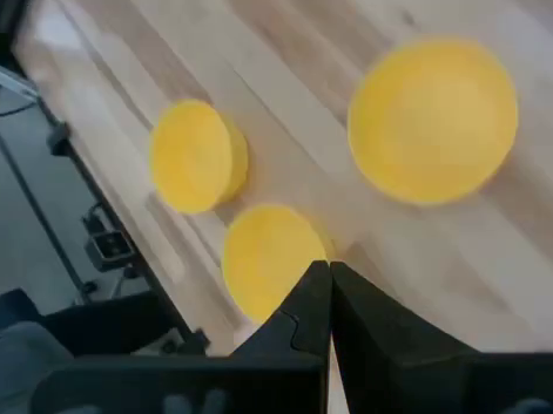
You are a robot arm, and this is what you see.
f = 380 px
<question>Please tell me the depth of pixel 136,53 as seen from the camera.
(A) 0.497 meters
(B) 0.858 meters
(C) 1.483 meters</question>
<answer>A</answer>
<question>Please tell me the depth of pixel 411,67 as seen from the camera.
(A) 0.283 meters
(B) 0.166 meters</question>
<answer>A</answer>
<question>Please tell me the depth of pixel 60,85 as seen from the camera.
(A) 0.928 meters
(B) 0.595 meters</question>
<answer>B</answer>
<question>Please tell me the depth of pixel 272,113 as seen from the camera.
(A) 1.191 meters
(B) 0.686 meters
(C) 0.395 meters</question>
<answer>C</answer>
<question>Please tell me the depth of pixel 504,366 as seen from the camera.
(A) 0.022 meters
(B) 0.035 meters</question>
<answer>B</answer>
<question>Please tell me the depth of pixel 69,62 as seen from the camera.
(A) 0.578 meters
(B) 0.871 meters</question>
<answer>A</answer>
